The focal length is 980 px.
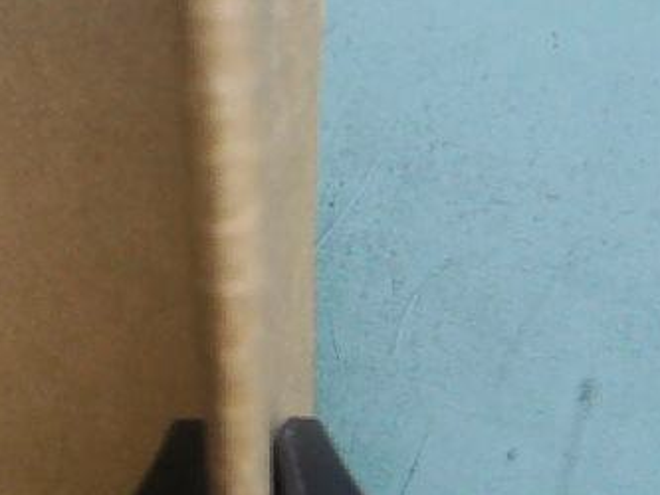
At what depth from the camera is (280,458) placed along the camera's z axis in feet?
0.347

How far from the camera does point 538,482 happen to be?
0.375m

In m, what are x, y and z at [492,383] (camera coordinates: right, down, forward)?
(0.061, 0.052, 0.381)

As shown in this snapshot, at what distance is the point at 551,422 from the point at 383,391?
0.063 meters

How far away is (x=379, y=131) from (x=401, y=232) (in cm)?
4.3

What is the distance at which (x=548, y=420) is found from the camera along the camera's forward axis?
14.94 inches

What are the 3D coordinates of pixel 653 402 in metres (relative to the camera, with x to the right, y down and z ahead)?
(0.120, 0.058, 0.383)

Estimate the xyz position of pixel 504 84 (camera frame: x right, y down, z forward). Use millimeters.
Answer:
(70, -67, 406)

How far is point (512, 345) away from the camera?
385mm

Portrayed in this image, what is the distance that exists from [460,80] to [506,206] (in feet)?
0.182

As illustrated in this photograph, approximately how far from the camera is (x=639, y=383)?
1.261 ft

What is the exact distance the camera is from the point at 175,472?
102 mm

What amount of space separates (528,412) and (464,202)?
84mm

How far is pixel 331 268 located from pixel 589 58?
13.6 cm

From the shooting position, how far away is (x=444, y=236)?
1.286 feet

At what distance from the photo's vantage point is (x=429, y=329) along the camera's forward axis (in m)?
0.384

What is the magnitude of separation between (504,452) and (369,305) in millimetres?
73

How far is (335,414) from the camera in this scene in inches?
14.77
